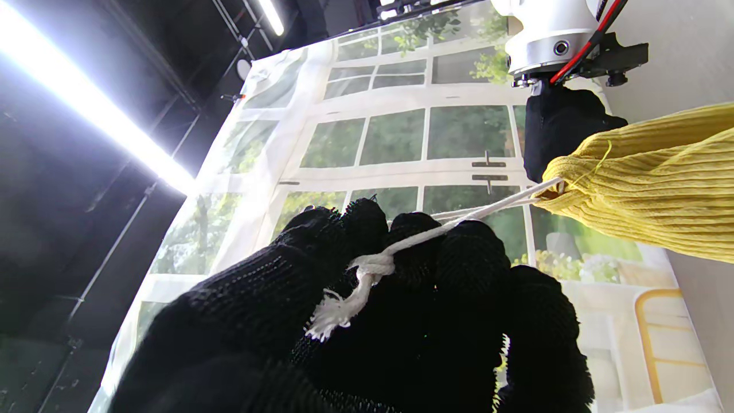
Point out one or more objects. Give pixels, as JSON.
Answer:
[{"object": "knotted cord", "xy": [367, 269]}]

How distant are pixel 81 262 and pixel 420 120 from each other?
177.8 centimetres

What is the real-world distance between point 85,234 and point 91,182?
0.266 metres

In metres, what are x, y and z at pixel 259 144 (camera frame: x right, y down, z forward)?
(-0.273, -0.206, 0.866)

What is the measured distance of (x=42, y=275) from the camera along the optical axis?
1471 mm

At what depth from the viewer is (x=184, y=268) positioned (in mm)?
705

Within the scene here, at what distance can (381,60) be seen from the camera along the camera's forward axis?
963 millimetres

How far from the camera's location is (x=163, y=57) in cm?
184.6

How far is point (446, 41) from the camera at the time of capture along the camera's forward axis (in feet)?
3.055

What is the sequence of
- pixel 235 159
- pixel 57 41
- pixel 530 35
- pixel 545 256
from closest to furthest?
pixel 530 35 → pixel 545 256 → pixel 235 159 → pixel 57 41

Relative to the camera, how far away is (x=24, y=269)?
1.432 metres

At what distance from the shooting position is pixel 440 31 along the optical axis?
0.959 m

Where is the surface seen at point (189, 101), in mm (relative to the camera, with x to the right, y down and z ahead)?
(-1063, -740, 1965)

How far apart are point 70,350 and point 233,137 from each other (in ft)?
4.478

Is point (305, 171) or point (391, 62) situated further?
point (391, 62)

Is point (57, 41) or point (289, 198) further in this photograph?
point (57, 41)

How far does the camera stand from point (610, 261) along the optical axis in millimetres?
513

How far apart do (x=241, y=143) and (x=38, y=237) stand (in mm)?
1329
